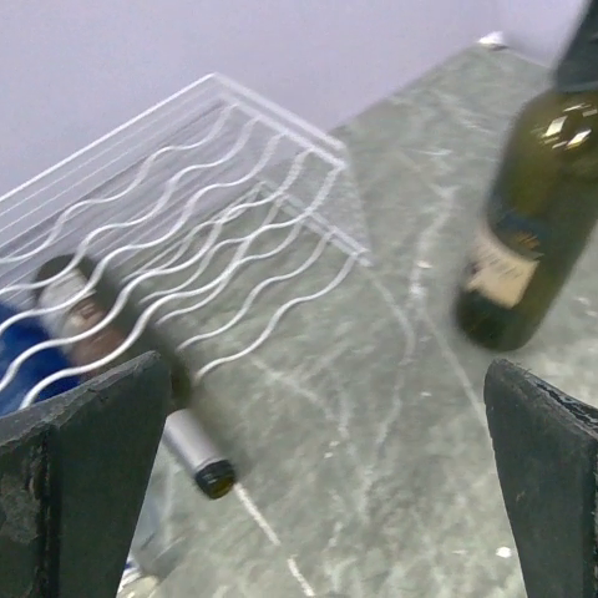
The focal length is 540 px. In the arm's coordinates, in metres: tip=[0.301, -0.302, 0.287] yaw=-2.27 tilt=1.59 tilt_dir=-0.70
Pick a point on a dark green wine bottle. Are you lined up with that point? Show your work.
Dark green wine bottle: at (571, 143)
Where the gripper would land, going straight down: (404, 593)
Offset right in the image ≈ 0.114 m
Offset up in the image ≈ 0.164 m
Image right, in the arm's axes = (cos(yaw), sin(yaw)) = (cos(-2.27), sin(-2.27)) = (-0.644, -0.765)
Image up, in the arm's axes = (-sin(yaw), cos(yaw)) = (0.765, -0.644)
Move = offset right × image right + offset up × image up = 0.114 × (-0.644, -0.765) + 0.164 × (0.765, -0.644) = (0.052, -0.193) m
Goal = tip + move = (0.301, -0.302) + (0.052, -0.193) = (0.353, -0.495) m
Length of the move = √(0.052² + (-0.193)²) = 0.200 m
Lined up (within 0.02 m)? 0.200 ≥ 0.02, so no
